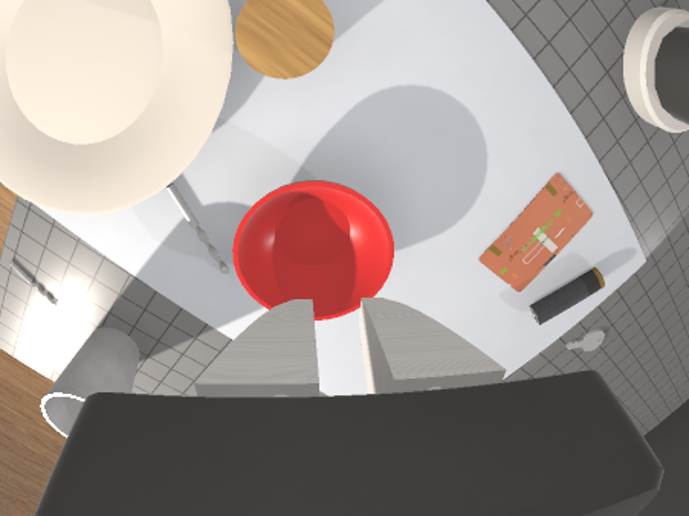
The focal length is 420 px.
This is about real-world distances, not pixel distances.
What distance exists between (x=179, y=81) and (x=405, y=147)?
0.447 feet

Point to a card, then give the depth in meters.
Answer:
(536, 234), 0.284 meters

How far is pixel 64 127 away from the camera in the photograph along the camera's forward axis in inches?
8.26

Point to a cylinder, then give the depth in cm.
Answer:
(284,31), 16.0 cm

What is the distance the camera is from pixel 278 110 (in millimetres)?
227

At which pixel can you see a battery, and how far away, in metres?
[567, 295], 0.300 metres

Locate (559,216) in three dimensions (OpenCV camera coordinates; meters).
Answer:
(0.158, -0.031, 0.278)

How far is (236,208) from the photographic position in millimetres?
256

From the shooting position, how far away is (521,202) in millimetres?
271

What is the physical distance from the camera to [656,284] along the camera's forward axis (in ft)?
1.076

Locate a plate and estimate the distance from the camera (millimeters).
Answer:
[90,54], 190 millimeters

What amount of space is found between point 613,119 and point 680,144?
83 mm

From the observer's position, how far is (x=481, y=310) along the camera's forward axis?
318 millimetres

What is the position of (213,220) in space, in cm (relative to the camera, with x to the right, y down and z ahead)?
(-8.4, -2.4, 25.9)

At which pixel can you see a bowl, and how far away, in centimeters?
[313, 248], 27.1 centimeters

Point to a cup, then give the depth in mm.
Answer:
(92, 374), 248 mm

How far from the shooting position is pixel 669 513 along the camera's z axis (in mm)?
387

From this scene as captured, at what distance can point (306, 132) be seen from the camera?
235mm
